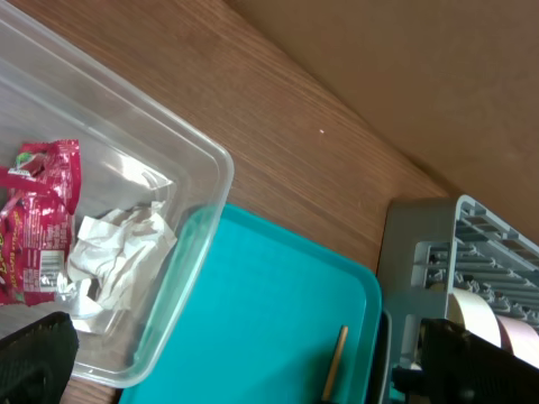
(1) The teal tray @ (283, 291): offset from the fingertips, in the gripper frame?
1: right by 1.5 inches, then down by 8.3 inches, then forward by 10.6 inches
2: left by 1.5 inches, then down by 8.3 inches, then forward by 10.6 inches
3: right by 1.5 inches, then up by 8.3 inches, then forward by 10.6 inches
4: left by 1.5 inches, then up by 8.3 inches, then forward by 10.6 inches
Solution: 1
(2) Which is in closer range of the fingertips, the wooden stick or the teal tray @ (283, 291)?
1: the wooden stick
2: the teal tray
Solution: 2
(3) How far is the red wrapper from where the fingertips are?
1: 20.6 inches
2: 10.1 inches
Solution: 2
